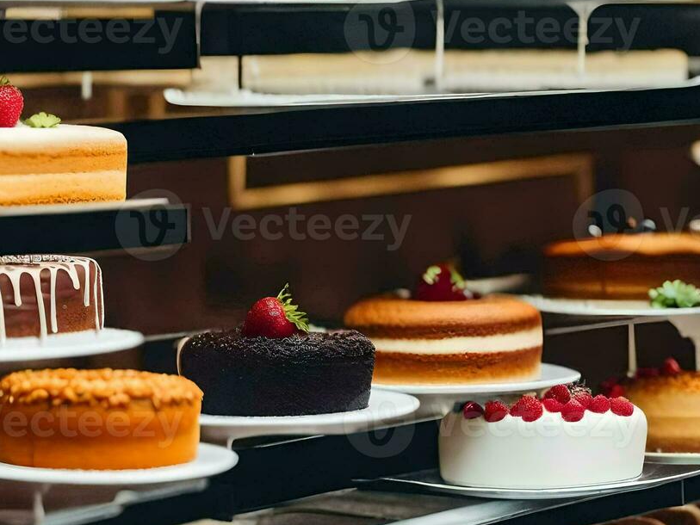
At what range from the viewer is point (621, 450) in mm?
5889

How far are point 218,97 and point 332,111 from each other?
8.4 inches

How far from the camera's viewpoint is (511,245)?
707cm

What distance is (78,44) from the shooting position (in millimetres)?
4406

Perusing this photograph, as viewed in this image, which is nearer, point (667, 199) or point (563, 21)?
point (563, 21)

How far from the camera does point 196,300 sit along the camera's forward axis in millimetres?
6032

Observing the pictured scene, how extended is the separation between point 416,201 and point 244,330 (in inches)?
54.5

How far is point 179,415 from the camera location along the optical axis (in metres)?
4.72

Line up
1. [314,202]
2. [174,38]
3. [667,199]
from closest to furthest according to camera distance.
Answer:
[174,38] < [314,202] < [667,199]

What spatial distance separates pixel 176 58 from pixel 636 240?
7.38ft

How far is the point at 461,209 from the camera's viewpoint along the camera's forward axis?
684cm

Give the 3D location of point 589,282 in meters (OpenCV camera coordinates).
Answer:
(0.49, 0.04, 6.58)

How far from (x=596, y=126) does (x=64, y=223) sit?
2.09 metres

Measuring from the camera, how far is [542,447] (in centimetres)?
577

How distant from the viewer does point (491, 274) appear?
699 centimetres

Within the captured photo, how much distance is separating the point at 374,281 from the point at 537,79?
58 cm

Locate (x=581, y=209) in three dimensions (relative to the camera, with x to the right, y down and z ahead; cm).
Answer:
(53, -12, 733)

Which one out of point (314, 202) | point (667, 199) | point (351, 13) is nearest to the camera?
point (351, 13)

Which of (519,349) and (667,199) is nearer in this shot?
(519,349)

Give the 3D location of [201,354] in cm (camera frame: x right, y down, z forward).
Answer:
(-24, 15, 529)

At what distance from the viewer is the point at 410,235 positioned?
6684 mm

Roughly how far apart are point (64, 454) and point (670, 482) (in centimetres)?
175

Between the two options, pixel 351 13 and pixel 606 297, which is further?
pixel 606 297
